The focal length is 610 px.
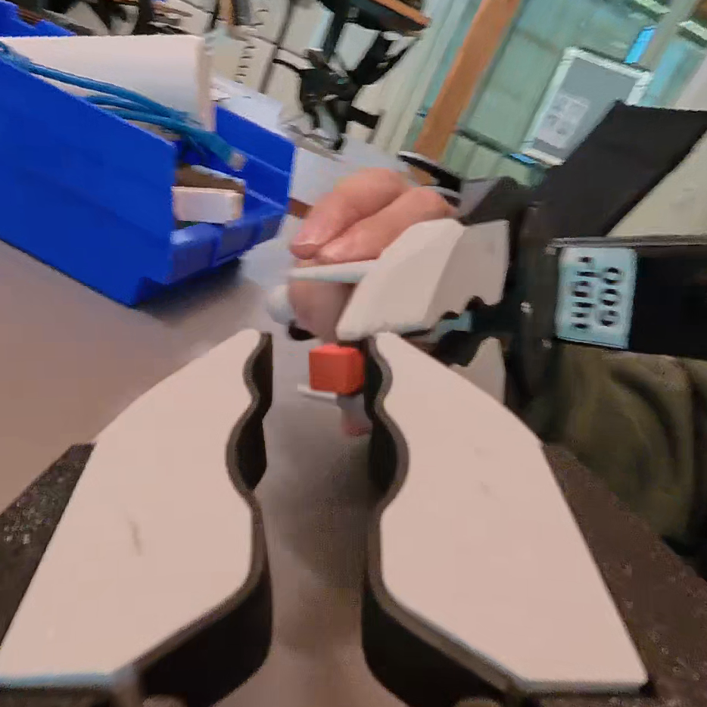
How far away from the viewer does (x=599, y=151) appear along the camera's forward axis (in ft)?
4.677

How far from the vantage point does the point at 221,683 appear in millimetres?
69

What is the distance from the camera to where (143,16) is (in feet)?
13.276

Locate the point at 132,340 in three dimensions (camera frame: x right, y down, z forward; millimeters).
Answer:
(-125, -6, 336)

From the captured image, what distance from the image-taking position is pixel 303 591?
0.228 meters

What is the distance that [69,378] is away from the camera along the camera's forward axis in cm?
28.0

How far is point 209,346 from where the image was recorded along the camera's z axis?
36.7 cm

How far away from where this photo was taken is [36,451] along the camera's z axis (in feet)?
0.757

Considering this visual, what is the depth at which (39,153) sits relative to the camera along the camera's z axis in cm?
33.6

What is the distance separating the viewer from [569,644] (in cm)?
6.5
